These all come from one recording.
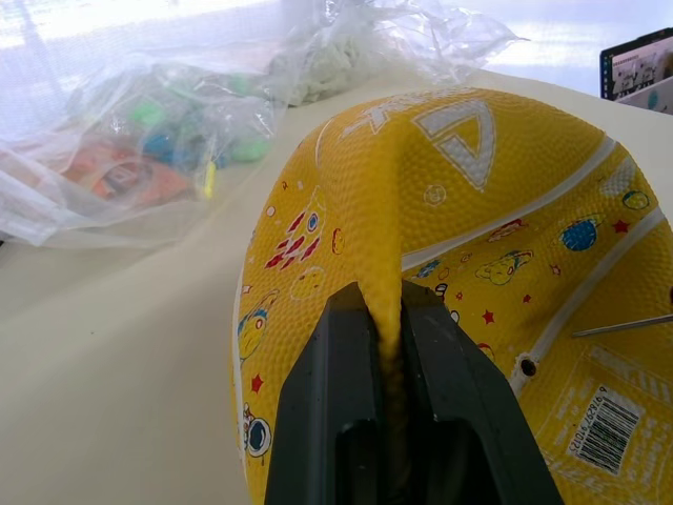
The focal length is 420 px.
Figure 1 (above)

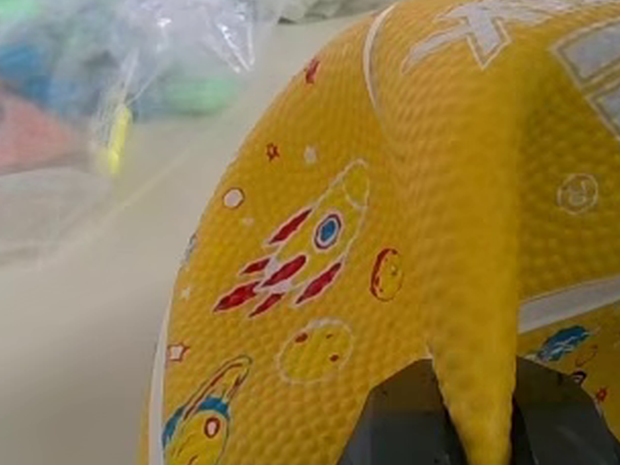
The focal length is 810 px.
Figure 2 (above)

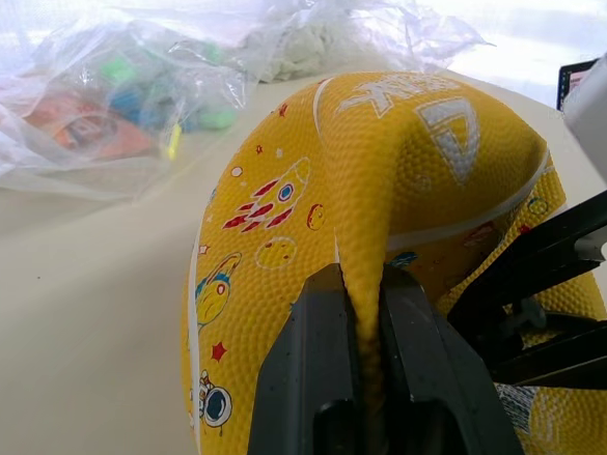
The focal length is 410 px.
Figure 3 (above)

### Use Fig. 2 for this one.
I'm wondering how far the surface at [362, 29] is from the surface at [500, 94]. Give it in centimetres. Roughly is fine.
I'd say 6 centimetres.

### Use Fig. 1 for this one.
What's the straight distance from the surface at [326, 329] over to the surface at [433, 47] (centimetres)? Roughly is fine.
Close to 55 centimetres.

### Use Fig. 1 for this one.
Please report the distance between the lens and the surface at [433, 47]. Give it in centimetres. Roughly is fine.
Its depth is about 53 centimetres.

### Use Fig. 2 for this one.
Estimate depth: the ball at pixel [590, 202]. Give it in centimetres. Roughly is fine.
About 10 centimetres from the camera.

